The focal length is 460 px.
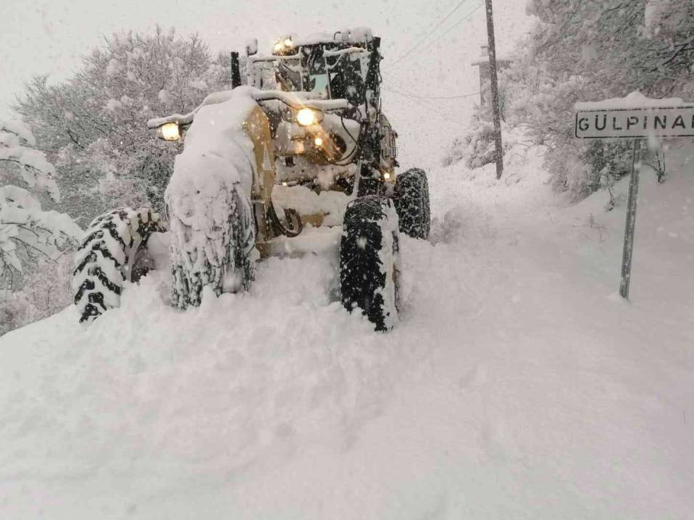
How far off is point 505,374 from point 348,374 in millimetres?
1042

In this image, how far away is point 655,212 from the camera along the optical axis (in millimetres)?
6349

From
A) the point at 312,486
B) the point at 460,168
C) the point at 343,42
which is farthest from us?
the point at 460,168

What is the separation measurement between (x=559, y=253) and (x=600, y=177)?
2948mm

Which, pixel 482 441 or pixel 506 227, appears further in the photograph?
pixel 506 227

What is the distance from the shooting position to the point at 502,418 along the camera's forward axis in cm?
251

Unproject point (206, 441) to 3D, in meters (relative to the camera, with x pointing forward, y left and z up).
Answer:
(2.20, 0.66, -0.85)

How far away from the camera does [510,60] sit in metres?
33.7

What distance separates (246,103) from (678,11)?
4.60m

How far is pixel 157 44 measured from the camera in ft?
49.8

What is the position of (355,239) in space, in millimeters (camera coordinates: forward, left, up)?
(3365, -62, 151)

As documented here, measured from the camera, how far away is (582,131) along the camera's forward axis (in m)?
4.14

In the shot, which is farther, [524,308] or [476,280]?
[476,280]

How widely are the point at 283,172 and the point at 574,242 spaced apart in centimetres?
438

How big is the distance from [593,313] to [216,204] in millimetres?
3312

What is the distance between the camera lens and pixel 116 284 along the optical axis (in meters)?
3.33

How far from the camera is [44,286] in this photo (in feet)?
28.9

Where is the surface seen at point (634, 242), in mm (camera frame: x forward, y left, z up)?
(5928, -3749, 223)

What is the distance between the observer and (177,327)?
2.83m

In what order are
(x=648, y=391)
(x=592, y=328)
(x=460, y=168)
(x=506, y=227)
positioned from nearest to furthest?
1. (x=648, y=391)
2. (x=592, y=328)
3. (x=506, y=227)
4. (x=460, y=168)

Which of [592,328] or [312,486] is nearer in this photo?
[312,486]

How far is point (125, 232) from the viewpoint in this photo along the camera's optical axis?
3.51 m

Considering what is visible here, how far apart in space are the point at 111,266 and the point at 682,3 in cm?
587
